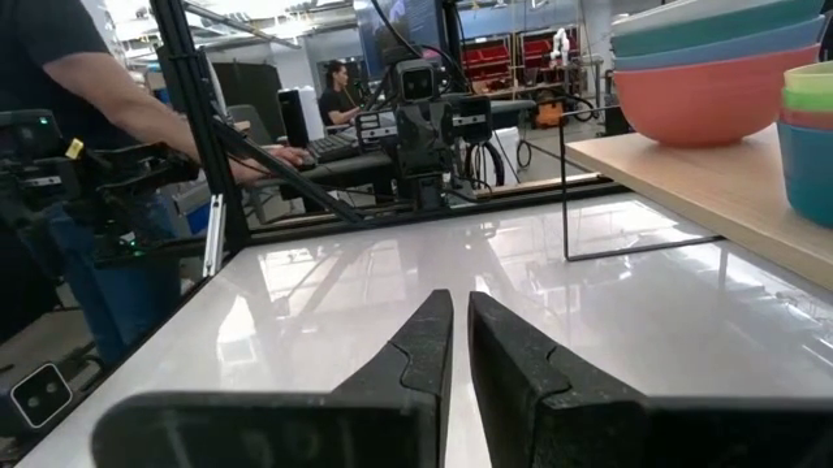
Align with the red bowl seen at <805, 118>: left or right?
right
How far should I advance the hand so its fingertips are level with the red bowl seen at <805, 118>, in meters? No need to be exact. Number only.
0.10
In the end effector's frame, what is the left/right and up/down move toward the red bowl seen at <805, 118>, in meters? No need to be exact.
right 0.16; up 0.04
